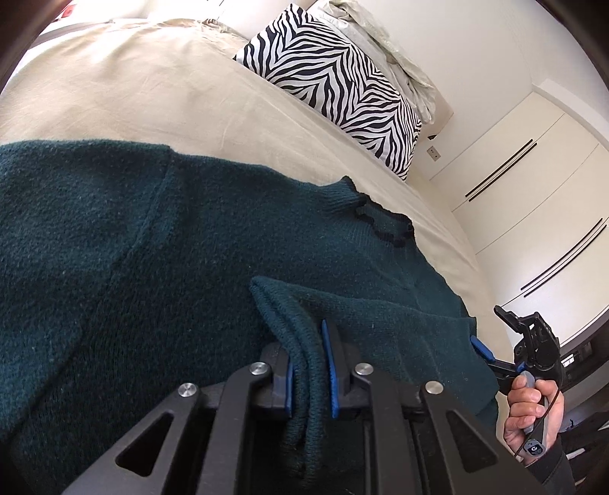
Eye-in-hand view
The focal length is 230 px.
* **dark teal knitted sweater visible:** yep
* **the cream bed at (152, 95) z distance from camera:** 5 inches
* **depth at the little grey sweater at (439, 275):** no little grey sweater in view
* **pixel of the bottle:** no bottle in view
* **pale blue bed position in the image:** not in frame
